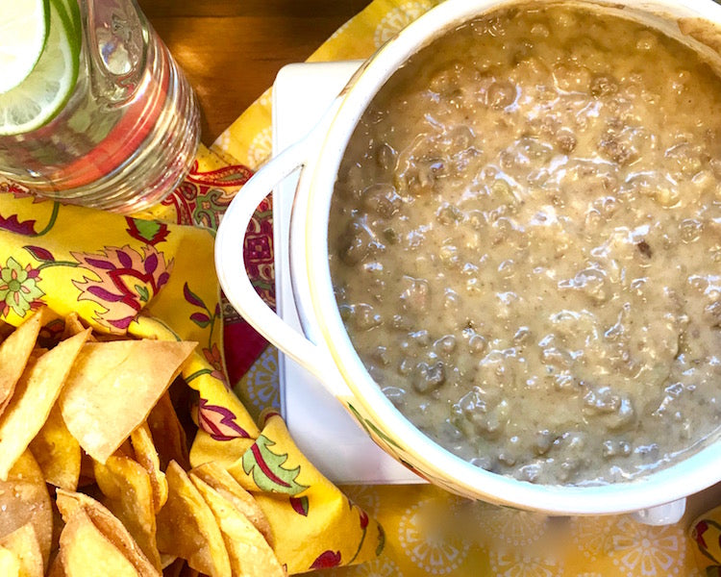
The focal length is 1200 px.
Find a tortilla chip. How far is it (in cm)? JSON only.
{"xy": [116, 388], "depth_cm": 57.7}
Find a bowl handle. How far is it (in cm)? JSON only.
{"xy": [240, 276], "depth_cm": 45.6}
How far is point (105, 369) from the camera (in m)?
0.577
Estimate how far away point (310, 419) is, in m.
0.575
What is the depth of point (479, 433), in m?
0.465
